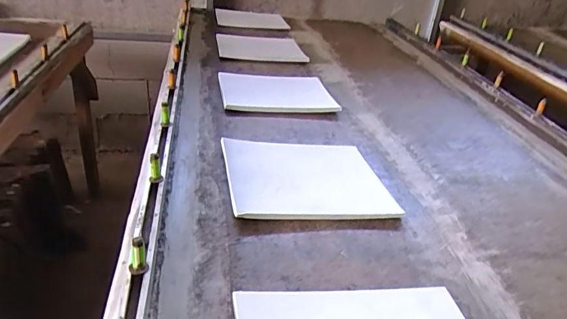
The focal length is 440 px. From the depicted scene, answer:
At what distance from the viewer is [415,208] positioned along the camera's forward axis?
0.74m

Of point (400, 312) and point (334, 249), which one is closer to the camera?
point (400, 312)

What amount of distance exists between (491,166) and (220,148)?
1.822ft

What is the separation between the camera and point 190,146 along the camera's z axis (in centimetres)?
83.7

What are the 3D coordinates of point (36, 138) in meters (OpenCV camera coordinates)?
(-0.897, -0.074, 1.596)

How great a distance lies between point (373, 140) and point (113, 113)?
5.504 feet

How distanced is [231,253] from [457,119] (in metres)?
0.74

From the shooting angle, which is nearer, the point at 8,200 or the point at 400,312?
the point at 400,312

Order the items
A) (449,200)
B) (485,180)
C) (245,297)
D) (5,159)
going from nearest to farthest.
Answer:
(245,297)
(449,200)
(485,180)
(5,159)

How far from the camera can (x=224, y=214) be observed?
674 millimetres

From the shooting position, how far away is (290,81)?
3.921 feet

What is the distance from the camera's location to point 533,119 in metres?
1.10

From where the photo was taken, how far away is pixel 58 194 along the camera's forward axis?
5.120 feet

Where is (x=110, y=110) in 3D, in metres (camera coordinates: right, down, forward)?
(-0.882, -0.247, 2.241)

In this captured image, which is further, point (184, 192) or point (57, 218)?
point (57, 218)

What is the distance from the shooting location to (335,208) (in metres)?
0.69

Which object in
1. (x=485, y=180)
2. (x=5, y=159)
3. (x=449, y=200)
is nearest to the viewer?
(x=449, y=200)

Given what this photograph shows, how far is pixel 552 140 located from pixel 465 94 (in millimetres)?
327

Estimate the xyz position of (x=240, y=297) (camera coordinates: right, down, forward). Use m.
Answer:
(-0.052, 0.165, 0.523)

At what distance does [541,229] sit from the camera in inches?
28.47

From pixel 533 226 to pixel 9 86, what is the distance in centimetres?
117.8

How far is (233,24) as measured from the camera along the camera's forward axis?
1658mm

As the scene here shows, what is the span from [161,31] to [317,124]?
1.50 metres
